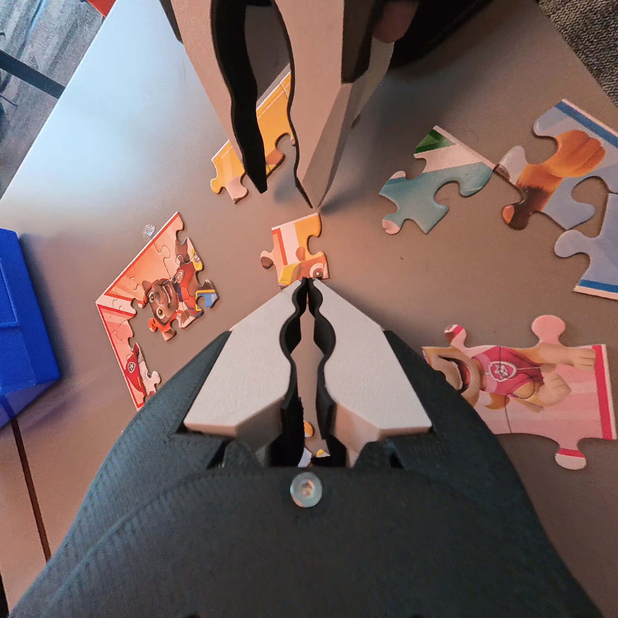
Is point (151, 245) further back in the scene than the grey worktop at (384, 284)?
Yes.
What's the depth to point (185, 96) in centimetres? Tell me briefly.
Depth: 19.0 centimetres.
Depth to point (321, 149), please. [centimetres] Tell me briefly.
Somewhere near 10.6 centimetres.
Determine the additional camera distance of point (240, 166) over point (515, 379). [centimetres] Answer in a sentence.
I'd say 5.6 centimetres.
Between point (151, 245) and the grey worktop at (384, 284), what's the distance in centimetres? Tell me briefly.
Close to 18.9 centimetres.
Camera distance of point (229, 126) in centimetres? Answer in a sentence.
I'd say 12.2 centimetres.
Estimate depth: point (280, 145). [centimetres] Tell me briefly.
Looks like 16.0 centimetres.
